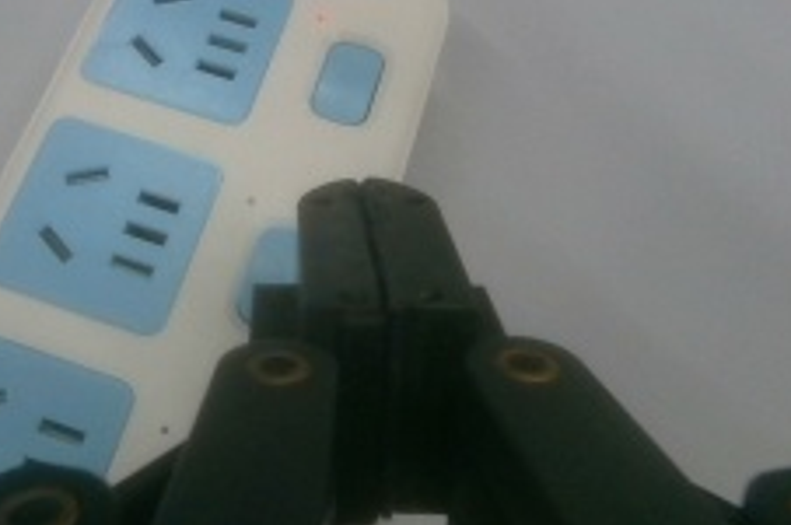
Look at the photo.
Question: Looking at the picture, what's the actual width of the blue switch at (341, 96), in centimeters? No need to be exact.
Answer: Just about 1 centimeter.

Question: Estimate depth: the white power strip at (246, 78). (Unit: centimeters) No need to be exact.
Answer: About 15 centimeters.

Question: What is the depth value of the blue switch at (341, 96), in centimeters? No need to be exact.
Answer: The blue switch at (341, 96) sits about 15 centimeters away.

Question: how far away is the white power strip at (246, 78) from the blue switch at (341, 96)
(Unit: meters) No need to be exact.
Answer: Approximately 0.02 meters.

